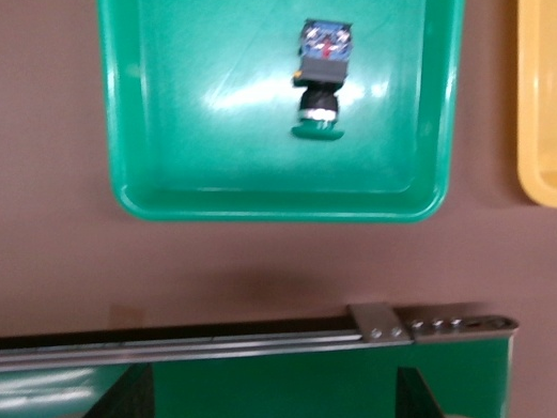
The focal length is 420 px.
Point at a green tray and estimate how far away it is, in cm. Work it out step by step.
Pixel: (200, 43)
Endpoints: (106, 95), (454, 95)
Span in the image = 454 - 106 = 348 px
True span ≈ 25.1 cm
Distance = focal length · true span / span in the image = 420 · 25.1 / 348 = 30.3 cm
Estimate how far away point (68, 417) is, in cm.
29.1
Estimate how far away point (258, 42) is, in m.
0.31
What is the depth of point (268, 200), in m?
0.32
